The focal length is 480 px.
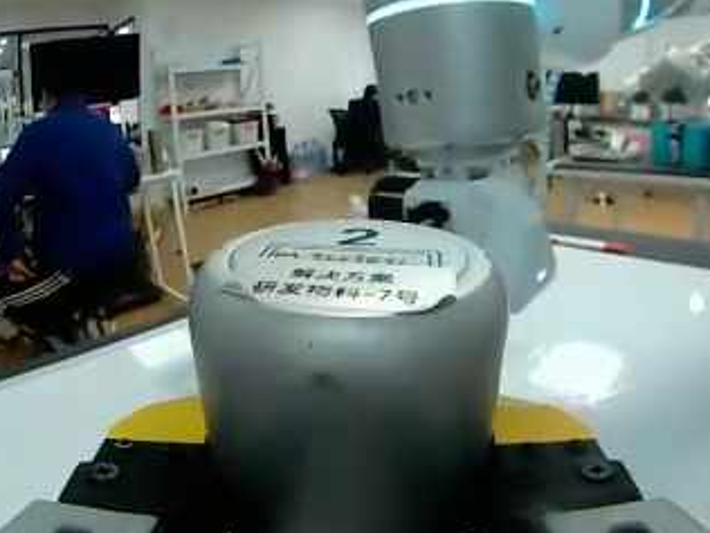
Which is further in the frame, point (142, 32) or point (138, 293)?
point (142, 32)

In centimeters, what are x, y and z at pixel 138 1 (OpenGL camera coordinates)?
(-245.1, 285.1, -427.8)

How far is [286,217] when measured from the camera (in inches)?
162.47

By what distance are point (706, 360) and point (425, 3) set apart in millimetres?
428

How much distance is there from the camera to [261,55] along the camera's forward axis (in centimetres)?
509.5

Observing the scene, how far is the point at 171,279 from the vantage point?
9.447 ft

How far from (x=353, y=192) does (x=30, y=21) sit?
4529 mm

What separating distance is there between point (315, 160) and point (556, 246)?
529.8 centimetres

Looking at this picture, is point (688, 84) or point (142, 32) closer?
point (688, 84)

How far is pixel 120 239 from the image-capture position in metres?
1.61

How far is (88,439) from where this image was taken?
0.35 metres

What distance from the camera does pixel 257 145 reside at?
203.90 inches

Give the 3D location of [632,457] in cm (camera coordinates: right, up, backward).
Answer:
(20.3, -15.1, -29.3)

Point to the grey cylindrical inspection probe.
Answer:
(349,383)

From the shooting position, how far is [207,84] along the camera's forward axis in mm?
4866

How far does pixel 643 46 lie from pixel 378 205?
5244mm

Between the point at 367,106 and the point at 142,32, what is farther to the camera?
the point at 367,106

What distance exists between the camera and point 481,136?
0.22 meters
